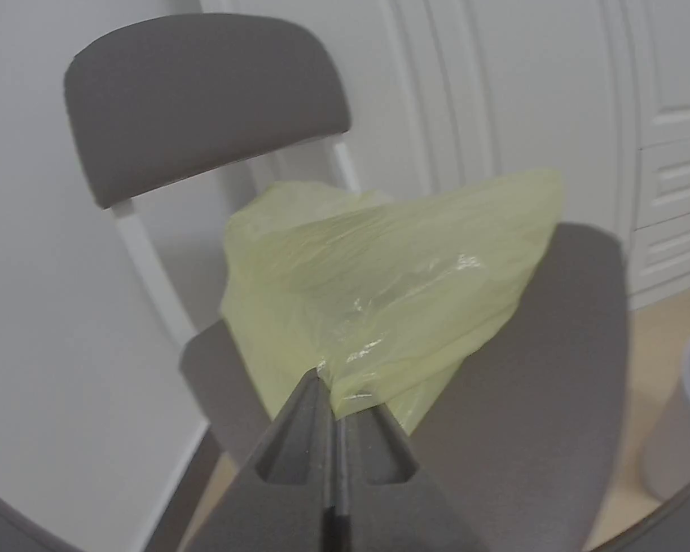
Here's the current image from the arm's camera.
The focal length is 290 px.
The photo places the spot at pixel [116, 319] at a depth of 17.2 inches.
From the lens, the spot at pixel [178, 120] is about 10.1 inches away.
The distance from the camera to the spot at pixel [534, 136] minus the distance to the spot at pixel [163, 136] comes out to 7.2 inches.
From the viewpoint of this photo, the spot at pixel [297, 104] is 14.0 inches away.
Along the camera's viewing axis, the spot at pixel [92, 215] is 15.6 inches out.
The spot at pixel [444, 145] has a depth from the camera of 18.5 inches.
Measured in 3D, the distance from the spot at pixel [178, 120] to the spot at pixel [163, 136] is 1.0 inches.
